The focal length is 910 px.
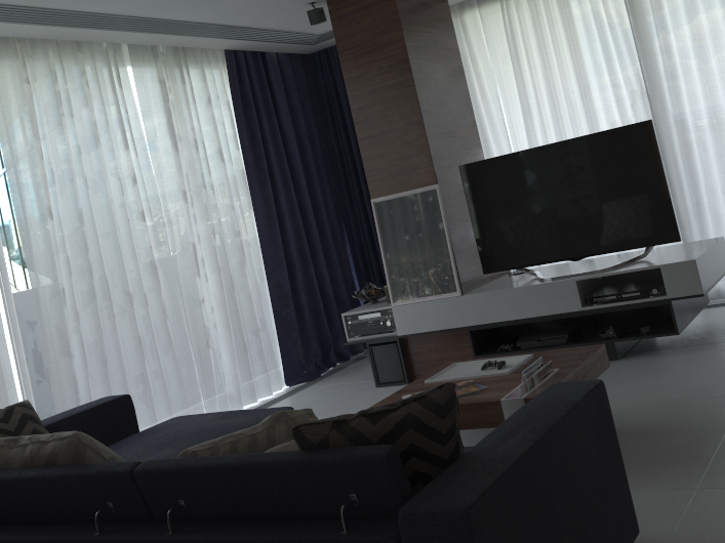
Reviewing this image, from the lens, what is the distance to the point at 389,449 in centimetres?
212

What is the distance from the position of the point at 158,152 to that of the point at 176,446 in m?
2.51

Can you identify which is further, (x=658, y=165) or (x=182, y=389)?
(x=182, y=389)

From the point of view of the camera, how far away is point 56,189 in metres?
5.32

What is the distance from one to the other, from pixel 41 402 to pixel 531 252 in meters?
2.98

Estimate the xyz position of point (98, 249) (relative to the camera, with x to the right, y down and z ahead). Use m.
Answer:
(-1.58, -0.14, 5.45)

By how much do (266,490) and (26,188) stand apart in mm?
3433

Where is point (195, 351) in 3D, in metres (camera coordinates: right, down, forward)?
(-1.09, 0.52, 6.05)

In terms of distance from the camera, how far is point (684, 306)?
516 cm

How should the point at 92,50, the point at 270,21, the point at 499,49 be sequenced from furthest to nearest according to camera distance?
1. the point at 499,49
2. the point at 270,21
3. the point at 92,50

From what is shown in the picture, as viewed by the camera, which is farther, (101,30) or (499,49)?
(499,49)

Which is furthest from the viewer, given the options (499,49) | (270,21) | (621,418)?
(499,49)

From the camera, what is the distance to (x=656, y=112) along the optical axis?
246 inches

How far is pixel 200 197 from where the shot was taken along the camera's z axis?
247 inches

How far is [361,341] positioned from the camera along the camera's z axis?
6038mm

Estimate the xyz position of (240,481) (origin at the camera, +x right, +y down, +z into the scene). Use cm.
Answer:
(-30, 52, 234)

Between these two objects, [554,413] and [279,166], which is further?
[279,166]

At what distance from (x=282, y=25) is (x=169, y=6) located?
1259 millimetres

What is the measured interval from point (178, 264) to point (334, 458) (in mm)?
4032

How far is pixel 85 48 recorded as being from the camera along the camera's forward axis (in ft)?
18.4

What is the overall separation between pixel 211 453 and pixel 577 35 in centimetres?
496

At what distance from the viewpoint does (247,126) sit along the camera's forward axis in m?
6.83

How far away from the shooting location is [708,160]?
617 cm
